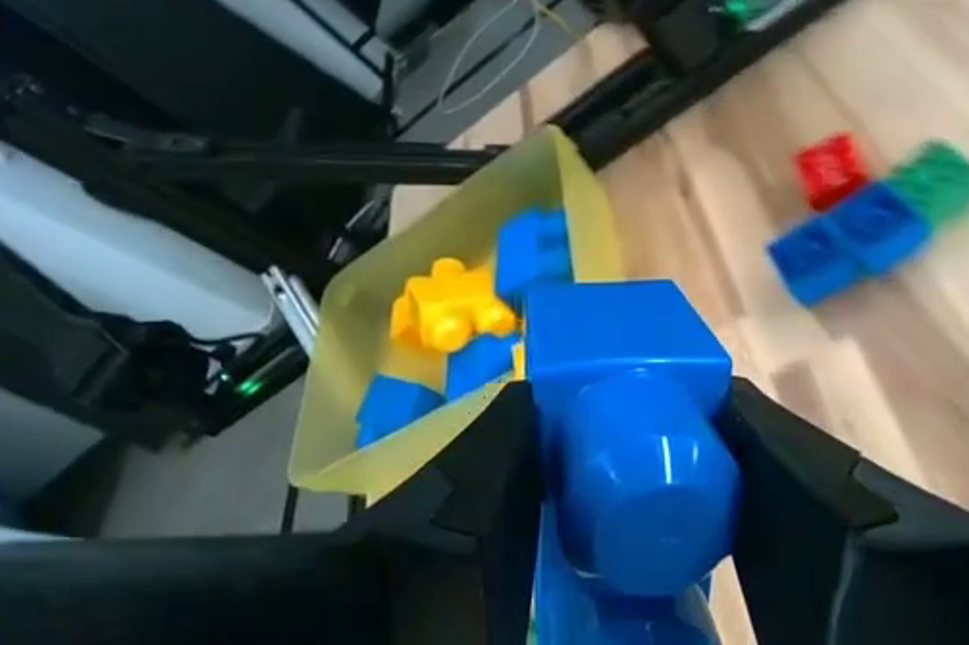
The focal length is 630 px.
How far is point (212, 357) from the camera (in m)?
0.674
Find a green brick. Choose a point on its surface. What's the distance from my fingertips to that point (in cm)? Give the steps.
Where the fingertips would meet: pixel (635, 408), depth: about 10.9 cm
Green brick: pixel (937, 180), depth: about 28.7 cm
Ahead = object depth - fingertip depth = 28.7 - 10.9 = 17.8 cm
Right of the fingertips: about 15.7 cm
Down from the fingertips: about -7.5 cm
Distance = sqrt(ahead^2 + right^2 + down^2) = sqrt(17.8^2 + 15.7^2 + (-7.5)^2) = 24.9 cm
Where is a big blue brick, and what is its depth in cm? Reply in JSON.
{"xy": [534, 247], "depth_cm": 42.7}
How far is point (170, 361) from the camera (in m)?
0.645
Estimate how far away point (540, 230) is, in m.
0.438
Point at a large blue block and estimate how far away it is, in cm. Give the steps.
Pixel: (817, 268)
Opposite edges: (797, 228), (831, 293)
Size in pixels = sqrt((831 - 797)^2 + (293 - 228)^2) = 73 px
Actual size: about 3.6 cm
Depth = focal length * actual size / size in pixels = 630 * 3.6 / 73 = 31.1 cm
